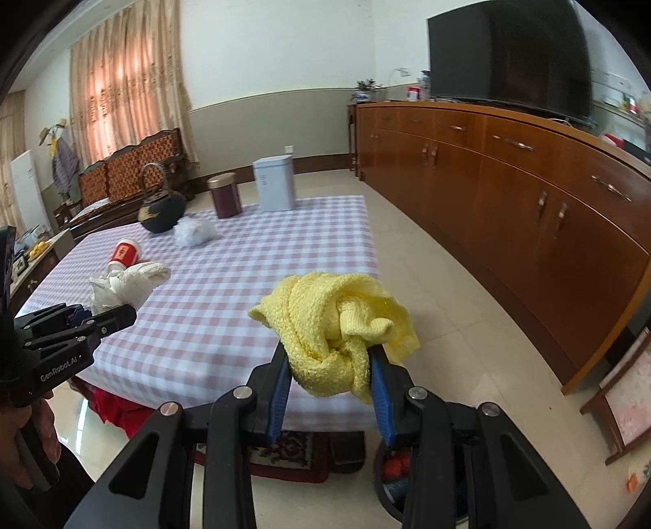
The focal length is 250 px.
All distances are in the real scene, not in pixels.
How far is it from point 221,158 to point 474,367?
9.302 feet

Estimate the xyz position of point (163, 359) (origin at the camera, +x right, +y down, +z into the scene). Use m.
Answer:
(-0.197, 0.094, 0.241)

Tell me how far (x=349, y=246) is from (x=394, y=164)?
1.42 metres

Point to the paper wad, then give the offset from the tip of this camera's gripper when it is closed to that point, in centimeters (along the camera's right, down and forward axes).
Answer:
(122,283), offset (-16.9, -3.4, 2.4)

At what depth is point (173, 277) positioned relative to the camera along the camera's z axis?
15.06 inches

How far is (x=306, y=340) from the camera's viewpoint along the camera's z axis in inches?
4.12

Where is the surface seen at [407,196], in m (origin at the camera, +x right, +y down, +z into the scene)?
(0.513, -0.542, 1.496)

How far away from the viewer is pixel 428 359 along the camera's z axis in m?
0.72

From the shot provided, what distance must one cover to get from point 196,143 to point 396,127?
6.859 ft

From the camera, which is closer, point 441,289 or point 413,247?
point 441,289

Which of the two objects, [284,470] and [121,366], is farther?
[284,470]

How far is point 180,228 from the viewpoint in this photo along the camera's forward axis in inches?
17.13

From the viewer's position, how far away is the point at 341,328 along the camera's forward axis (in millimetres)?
105

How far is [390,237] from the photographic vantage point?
1.36 m

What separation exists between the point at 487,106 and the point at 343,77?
81.83 inches

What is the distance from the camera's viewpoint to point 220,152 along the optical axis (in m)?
2.28

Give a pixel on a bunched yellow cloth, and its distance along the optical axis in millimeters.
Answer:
[334, 322], 107 millimeters

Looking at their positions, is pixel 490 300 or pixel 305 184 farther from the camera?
pixel 305 184

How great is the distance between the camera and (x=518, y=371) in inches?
24.57

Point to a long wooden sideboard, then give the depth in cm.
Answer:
(529,204), 61.8 cm
